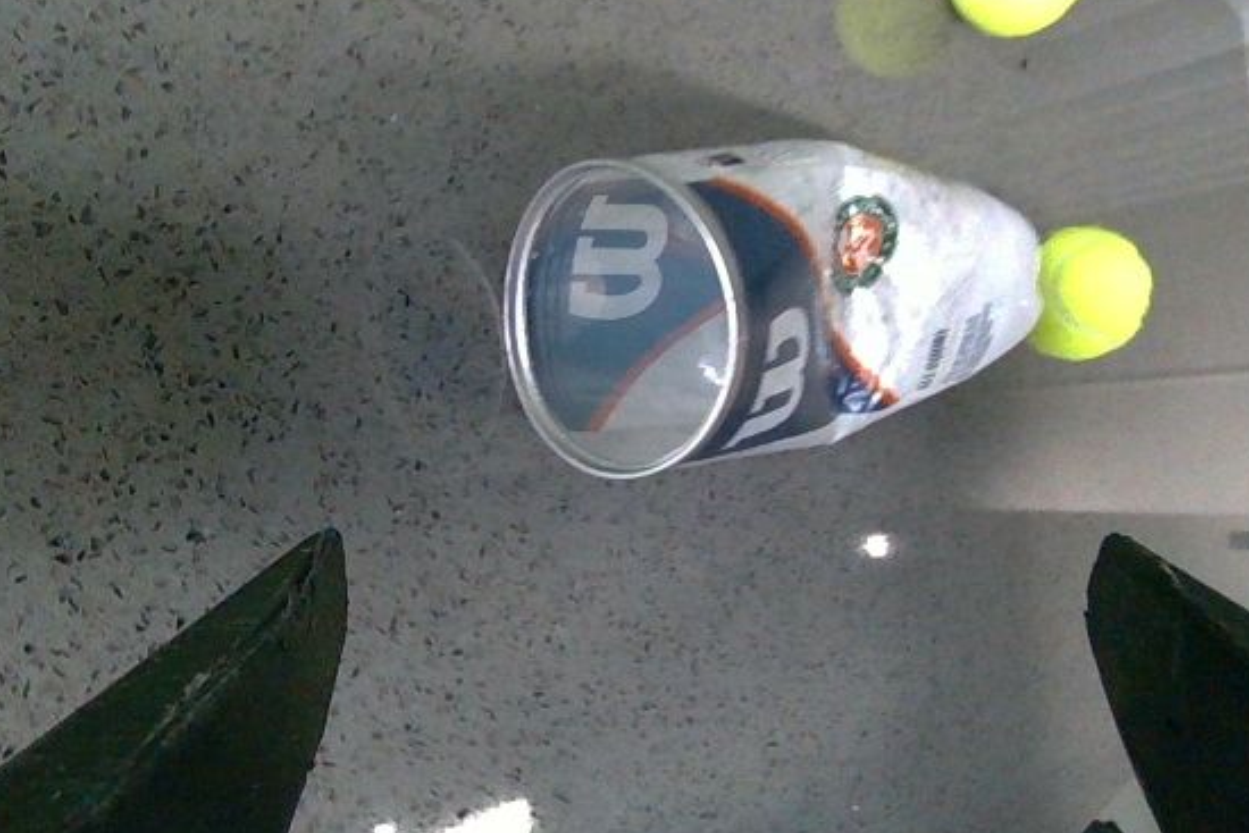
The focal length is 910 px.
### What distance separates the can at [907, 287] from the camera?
Estimated at 9.7 inches.

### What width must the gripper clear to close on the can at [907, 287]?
The can at [907, 287]: about 3.0 inches.

